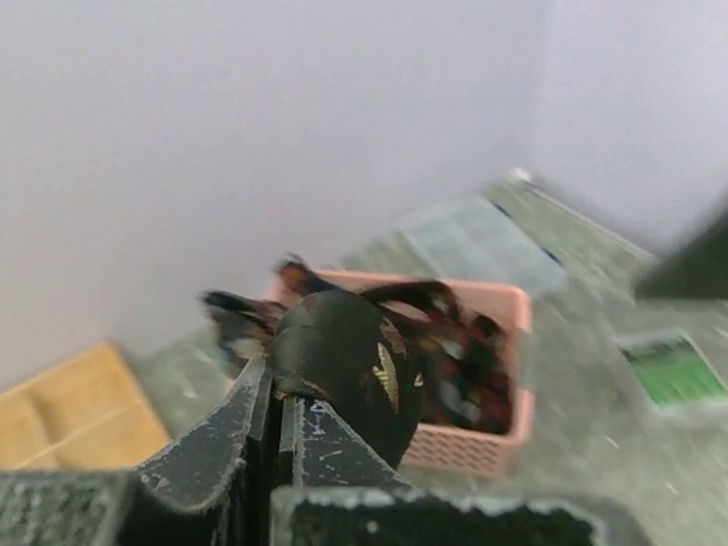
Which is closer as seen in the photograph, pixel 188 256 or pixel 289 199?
pixel 188 256

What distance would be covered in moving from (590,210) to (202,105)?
1.998 feet

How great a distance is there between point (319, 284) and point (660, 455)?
1.321 ft

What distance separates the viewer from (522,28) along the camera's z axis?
34.41 inches

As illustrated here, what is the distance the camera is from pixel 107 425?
25.68 inches

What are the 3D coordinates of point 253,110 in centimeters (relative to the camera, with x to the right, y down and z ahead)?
(-12.8, -18.5, 69.3)

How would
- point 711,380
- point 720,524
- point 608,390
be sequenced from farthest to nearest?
point 608,390 > point 711,380 > point 720,524

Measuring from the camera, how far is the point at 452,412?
0.592 m

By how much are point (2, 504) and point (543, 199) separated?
99.5 cm

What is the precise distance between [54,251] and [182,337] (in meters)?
0.214

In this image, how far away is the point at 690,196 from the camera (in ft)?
2.703

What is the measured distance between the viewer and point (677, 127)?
800 mm

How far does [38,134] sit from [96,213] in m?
0.105

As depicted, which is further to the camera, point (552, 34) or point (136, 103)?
point (552, 34)

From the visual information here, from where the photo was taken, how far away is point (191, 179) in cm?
69.0

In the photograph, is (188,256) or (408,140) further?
(408,140)

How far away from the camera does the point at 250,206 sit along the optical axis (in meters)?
0.756

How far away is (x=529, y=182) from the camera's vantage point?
1015mm

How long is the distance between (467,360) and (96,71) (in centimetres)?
46.6

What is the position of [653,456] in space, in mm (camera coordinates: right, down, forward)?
(293, 187, 636)

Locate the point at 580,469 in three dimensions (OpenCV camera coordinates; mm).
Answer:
(218, 199, 628)

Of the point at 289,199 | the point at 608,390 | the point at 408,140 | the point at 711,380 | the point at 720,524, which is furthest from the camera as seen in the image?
the point at 408,140

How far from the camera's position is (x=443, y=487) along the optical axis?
0.618 meters
